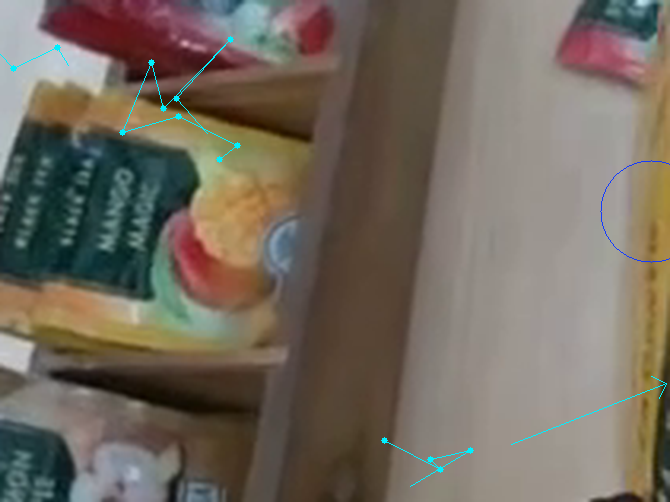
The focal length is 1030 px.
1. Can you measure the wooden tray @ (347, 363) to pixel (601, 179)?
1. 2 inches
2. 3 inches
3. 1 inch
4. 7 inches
2
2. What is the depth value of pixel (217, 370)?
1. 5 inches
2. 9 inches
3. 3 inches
2
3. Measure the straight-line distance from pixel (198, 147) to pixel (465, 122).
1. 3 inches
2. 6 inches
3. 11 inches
1
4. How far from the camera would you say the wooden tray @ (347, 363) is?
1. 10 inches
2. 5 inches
1
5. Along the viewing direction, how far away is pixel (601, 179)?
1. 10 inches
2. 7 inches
1
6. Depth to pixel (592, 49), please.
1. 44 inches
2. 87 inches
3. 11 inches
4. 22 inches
3
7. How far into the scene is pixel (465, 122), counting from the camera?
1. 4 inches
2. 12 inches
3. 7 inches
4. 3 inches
2
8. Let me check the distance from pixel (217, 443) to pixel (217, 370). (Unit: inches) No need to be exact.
1 inch
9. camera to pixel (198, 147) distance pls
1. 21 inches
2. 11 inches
2
